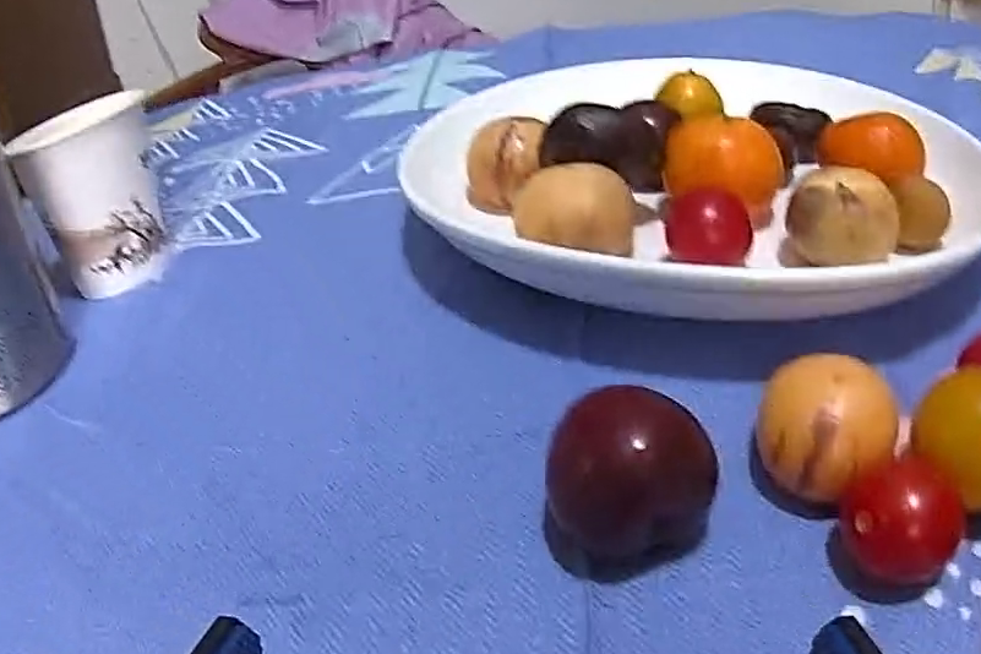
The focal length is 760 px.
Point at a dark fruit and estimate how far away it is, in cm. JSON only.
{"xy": [630, 468], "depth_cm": 16.3}
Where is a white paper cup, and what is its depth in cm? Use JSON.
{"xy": [78, 164], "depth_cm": 26.9}
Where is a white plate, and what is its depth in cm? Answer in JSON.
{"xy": [766, 292], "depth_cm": 20.3}
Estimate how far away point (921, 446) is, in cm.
17.3
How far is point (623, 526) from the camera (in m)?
0.166
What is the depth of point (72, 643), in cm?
16.9
